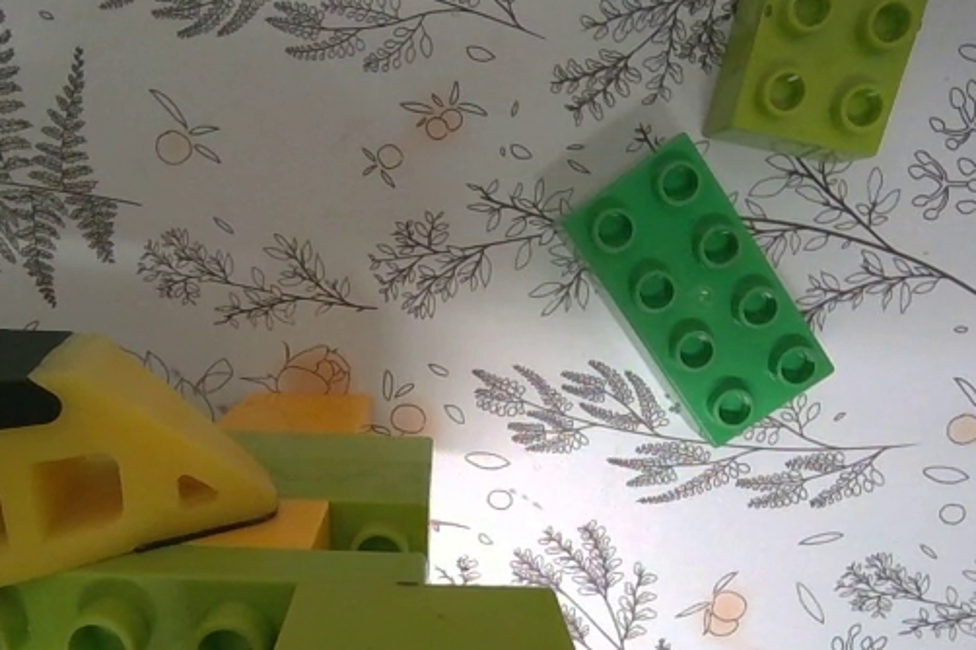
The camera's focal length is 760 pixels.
- Suppose another picture is butted against this photo's right edge. Is the eight-stud green brick at (697, 288) nearer that shared border than the opposite edge?
Options: yes | no
- yes
- Would the NumPy slice img[:, :img.shape[1] // 2] include the four-stud light green brick at (811, 55)?
Options: no | yes
- no
